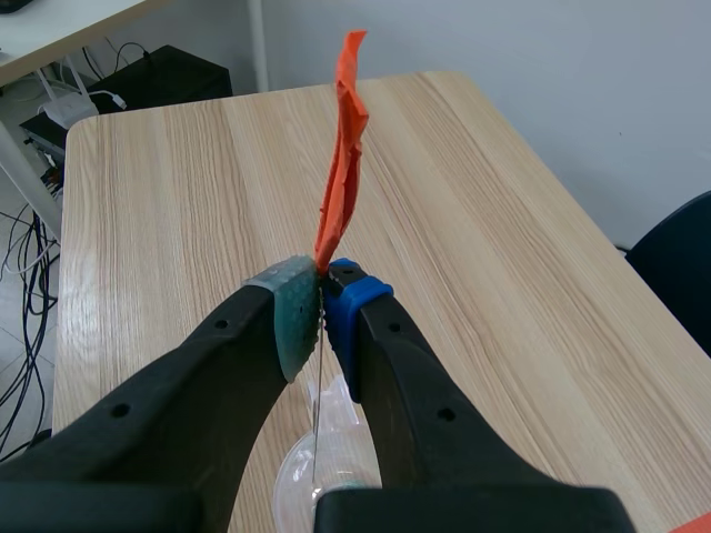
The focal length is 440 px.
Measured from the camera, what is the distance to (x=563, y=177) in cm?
92.1

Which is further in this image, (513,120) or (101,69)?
(101,69)

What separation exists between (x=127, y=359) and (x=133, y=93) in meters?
0.942

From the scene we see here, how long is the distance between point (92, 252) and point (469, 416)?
0.509 metres

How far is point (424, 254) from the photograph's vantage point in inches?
19.49

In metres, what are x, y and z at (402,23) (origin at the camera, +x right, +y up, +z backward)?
(0.087, 0.526, -0.942)

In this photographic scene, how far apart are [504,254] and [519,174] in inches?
5.70

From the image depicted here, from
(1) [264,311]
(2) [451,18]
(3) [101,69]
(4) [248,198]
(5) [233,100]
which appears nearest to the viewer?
(1) [264,311]

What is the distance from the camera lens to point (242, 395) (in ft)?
0.288

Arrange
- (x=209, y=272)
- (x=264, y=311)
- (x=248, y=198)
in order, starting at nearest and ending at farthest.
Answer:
(x=264, y=311)
(x=209, y=272)
(x=248, y=198)

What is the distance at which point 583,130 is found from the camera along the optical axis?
32.83 inches

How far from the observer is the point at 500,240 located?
1.688ft

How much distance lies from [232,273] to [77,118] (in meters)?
0.854

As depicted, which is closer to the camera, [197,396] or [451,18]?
[197,396]

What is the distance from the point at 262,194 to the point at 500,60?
604 millimetres

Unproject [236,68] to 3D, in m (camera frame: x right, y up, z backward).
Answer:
(-0.386, 0.598, -1.316)

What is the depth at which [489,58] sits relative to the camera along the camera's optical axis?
0.868m

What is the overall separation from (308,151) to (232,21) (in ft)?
2.846

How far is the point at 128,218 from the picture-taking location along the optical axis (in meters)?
0.499

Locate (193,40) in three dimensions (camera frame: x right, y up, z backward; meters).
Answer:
(-0.507, 0.673, -1.291)

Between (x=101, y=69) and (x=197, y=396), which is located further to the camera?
(x=101, y=69)

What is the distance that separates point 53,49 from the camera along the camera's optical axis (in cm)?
72.4

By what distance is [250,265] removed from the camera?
0.471m
